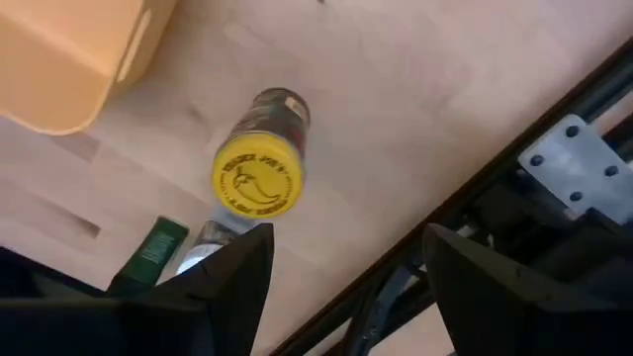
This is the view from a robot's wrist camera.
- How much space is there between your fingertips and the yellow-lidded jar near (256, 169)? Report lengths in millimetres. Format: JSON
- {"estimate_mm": 73}
